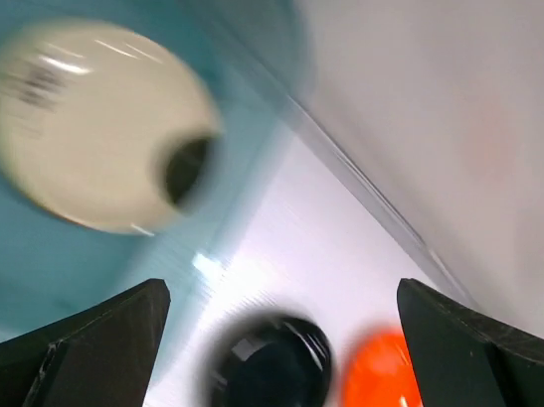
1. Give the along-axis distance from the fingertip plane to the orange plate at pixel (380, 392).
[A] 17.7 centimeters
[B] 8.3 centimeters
[B] 8.3 centimeters
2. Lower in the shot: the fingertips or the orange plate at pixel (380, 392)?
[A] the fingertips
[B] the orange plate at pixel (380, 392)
[B] the orange plate at pixel (380, 392)
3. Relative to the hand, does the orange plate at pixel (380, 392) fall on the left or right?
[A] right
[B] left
[A] right
